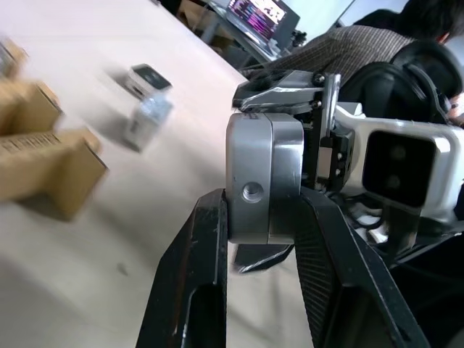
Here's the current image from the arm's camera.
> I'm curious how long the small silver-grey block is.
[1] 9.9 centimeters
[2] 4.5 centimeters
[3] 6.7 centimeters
2
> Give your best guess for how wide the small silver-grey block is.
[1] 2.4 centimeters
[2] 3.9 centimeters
1
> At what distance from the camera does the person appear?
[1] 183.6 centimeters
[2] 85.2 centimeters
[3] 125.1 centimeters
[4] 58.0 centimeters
2
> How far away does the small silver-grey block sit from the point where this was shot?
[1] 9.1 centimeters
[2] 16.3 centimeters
1
